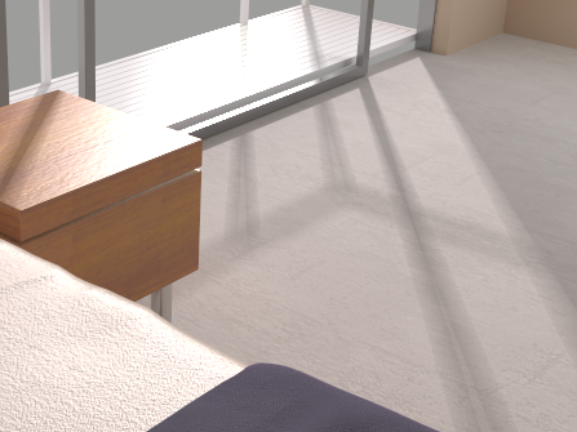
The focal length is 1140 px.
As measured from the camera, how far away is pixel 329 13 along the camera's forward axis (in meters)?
6.04

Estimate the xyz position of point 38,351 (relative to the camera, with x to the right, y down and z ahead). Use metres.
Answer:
(-0.44, 0.24, 2.01)

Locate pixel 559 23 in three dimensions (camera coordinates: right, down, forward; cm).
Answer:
(136, -97, 593)

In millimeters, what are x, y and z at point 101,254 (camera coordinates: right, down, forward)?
(-460, 96, 2795)

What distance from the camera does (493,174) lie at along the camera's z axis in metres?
4.36

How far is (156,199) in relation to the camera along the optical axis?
9.53ft

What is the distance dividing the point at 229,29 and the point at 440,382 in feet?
9.93

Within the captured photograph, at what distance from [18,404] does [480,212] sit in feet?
8.12

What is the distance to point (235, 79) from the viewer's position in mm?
4979

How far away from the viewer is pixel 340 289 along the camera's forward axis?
3476 millimetres

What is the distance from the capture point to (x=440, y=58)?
5.66 m

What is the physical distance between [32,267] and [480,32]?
13.4 ft

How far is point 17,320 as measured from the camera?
2.09 meters

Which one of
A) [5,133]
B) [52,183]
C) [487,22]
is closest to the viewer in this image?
[52,183]

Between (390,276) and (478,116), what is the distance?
5.13ft

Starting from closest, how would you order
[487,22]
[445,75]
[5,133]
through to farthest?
[5,133]
[445,75]
[487,22]

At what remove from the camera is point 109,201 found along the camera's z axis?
2757 millimetres

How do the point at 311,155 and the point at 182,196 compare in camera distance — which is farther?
the point at 311,155

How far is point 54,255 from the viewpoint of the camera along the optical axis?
8.72 ft

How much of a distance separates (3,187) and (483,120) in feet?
8.93

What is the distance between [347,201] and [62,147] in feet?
4.66

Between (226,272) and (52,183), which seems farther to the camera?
(226,272)

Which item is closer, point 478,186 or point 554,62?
point 478,186
